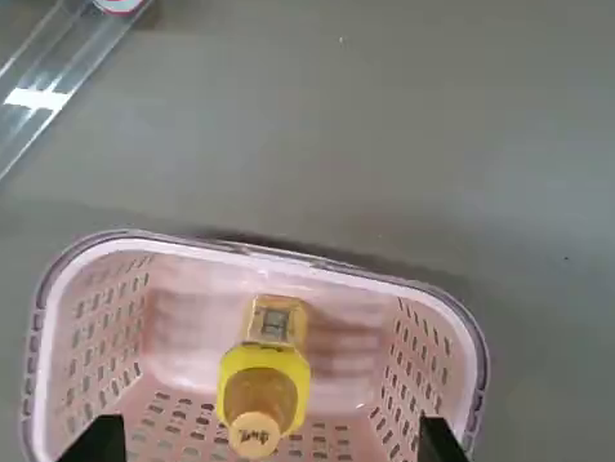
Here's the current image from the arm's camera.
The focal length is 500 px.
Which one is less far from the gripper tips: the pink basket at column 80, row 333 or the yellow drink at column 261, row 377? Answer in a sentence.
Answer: The yellow drink is nearest.
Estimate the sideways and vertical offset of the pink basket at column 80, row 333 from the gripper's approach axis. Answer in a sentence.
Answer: Move the gripper 0.154 m left and 0.027 m down.
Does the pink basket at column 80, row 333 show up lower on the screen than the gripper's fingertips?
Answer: No.
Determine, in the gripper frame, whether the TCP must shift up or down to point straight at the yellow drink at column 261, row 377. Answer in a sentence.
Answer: You'd move down.
